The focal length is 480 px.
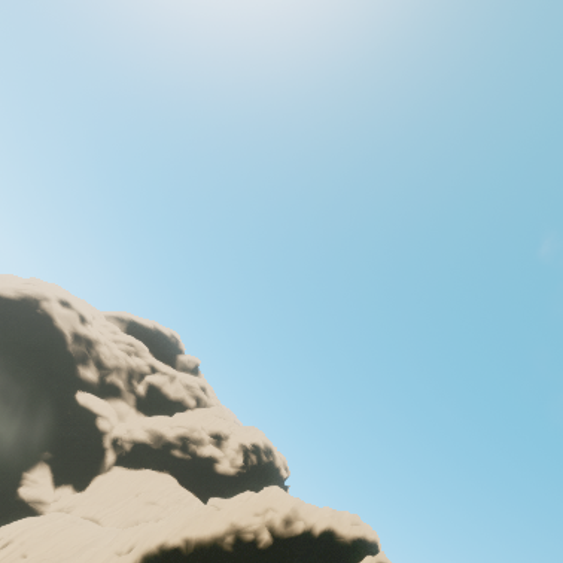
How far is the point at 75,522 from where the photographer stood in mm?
49412

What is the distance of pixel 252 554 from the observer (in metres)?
29.1

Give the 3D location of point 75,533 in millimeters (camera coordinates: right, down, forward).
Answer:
(-19385, 24489, 46628)

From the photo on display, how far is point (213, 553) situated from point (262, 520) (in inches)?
137

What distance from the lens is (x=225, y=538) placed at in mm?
29642

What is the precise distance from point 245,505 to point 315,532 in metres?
5.23

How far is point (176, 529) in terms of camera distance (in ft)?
96.3

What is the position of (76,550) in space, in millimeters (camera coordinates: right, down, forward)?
(-18273, 24736, 44164)

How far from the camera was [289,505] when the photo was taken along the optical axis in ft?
102

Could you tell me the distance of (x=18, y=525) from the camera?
47.2 meters

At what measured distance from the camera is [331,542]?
2997 cm

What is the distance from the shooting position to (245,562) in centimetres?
2877

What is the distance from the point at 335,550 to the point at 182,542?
9.75 meters

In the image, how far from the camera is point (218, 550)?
95.7ft

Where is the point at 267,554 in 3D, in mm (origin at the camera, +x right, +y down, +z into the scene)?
(-709, 17156, 28920)
